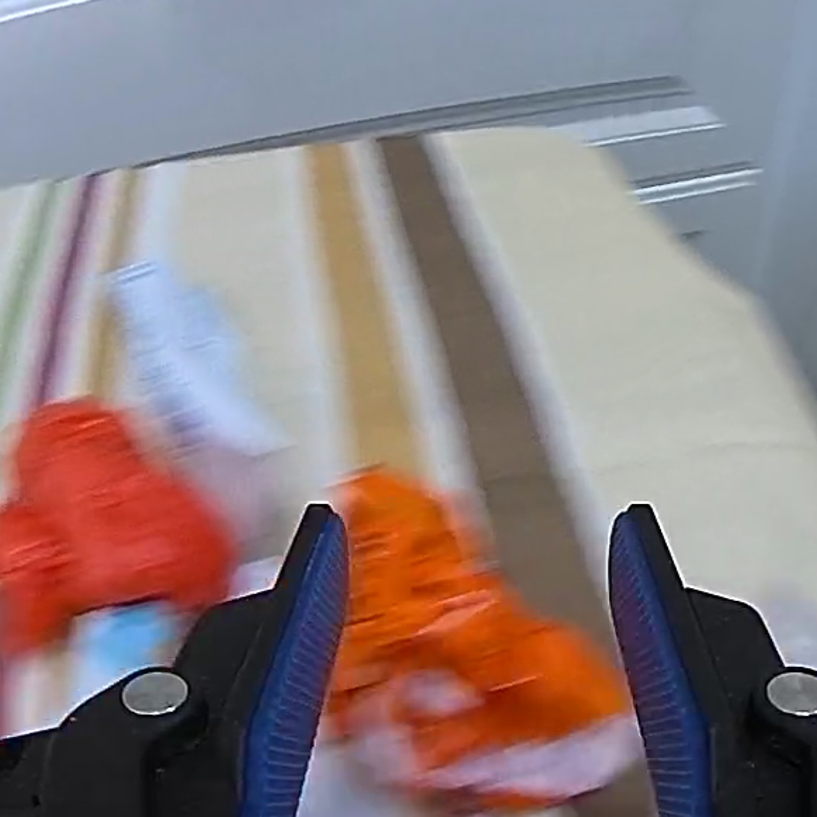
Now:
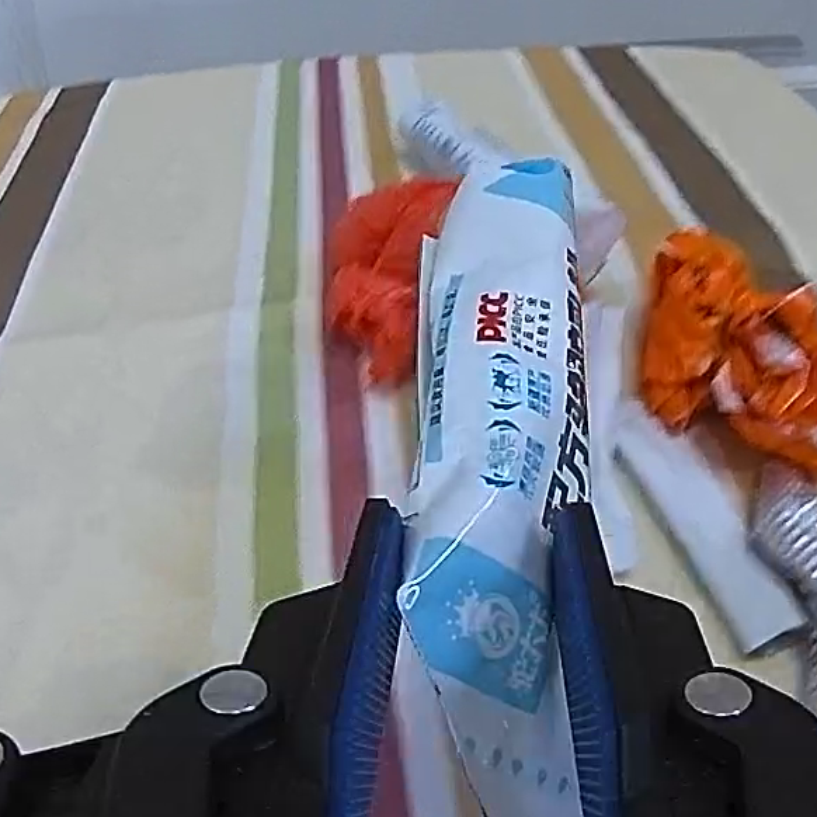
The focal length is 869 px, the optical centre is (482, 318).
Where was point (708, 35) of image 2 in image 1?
[567, 85]
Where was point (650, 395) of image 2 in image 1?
hidden
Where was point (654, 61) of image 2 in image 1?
[460, 152]
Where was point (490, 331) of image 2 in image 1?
out of view
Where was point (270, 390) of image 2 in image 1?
out of view
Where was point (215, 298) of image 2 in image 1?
out of view
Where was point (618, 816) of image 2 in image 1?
on the gripper
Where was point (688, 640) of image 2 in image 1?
on the gripper
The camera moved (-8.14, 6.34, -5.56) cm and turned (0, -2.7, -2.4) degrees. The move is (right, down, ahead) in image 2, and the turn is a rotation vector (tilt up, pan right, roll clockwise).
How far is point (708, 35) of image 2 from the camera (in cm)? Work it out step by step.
In image 1: (567, 85)
Lens distortion: too large to triangulate
Estimated depth ≈ 64.4 cm
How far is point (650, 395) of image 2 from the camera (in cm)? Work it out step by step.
In image 1: hidden, so can't triangulate
Estimated depth ≈ 24.2 cm
